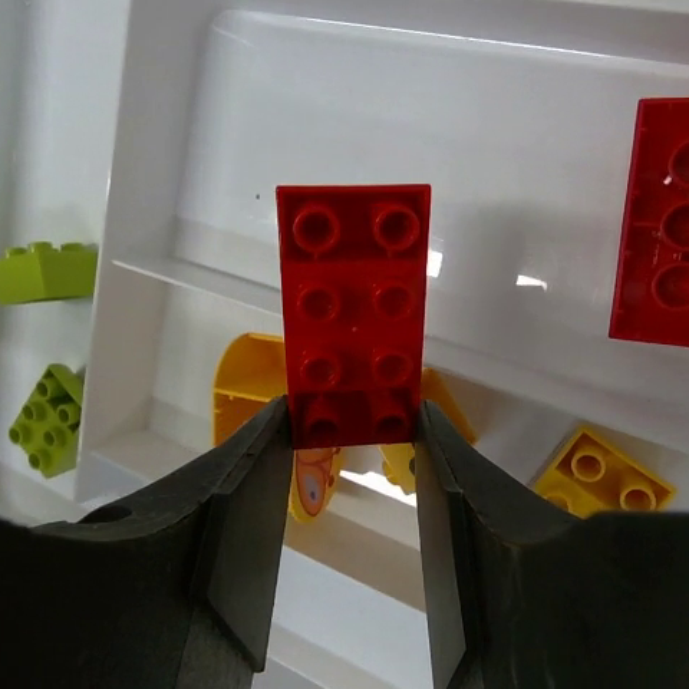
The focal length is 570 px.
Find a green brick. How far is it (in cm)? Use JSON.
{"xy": [36, 273], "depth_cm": 23.1}
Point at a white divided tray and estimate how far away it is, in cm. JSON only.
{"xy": [138, 128], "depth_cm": 20.5}
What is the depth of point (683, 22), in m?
0.14
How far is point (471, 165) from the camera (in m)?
0.18
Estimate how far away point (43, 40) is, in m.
0.25
